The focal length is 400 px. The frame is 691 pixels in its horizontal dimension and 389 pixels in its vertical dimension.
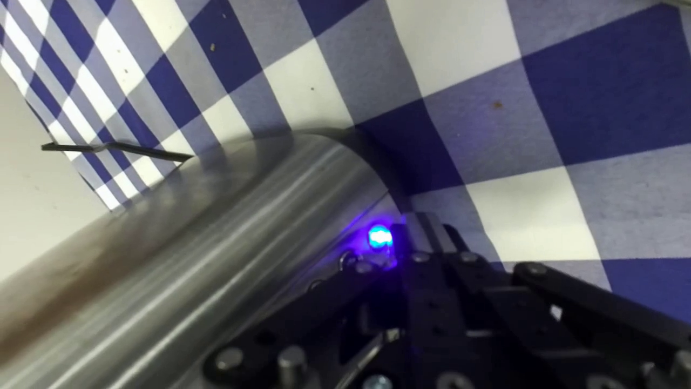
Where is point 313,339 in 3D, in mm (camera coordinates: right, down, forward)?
(-8, 33, 92)

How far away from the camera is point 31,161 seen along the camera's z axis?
0.623 m

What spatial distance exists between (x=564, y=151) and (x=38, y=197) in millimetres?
763

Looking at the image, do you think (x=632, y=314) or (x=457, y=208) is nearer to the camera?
(x=632, y=314)

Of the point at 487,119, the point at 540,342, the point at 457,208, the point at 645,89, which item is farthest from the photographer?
the point at 457,208

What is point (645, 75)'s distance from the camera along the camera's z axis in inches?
4.70

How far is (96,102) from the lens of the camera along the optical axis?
14.34 inches

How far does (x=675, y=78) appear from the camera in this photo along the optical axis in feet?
0.380

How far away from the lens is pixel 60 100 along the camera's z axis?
0.416 m

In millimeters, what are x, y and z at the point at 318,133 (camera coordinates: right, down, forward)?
(-15, -33, 209)

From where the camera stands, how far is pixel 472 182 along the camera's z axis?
6.93 inches

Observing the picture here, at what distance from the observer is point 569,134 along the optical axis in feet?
0.463

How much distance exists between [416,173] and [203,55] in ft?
0.484

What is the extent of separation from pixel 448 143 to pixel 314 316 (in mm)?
105

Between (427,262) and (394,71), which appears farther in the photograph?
(394,71)

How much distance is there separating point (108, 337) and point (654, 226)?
0.606ft

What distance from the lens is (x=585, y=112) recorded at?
0.134 metres

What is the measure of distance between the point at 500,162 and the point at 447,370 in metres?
0.109

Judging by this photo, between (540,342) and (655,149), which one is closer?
(540,342)

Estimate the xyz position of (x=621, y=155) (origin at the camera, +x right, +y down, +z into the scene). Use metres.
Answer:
(0.094, -0.014, 0.135)

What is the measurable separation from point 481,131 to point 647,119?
53mm

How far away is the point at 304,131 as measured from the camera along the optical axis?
0.222m

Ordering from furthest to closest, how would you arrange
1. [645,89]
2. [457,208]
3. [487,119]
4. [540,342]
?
1. [457,208]
2. [487,119]
3. [645,89]
4. [540,342]
